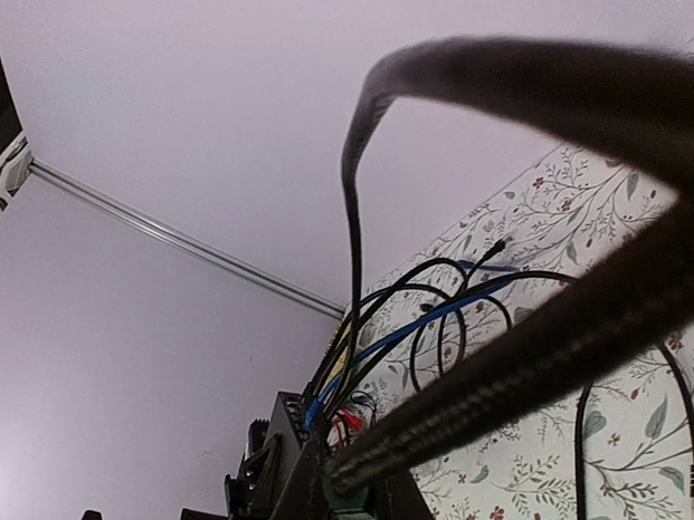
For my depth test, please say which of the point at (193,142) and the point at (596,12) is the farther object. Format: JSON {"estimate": "point at (193,142)"}
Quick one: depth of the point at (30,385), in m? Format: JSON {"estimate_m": 0.599}
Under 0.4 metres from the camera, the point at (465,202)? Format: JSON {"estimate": false}
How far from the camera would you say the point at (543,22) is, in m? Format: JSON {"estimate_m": 0.311}
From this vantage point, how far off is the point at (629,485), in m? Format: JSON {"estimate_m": 0.186}
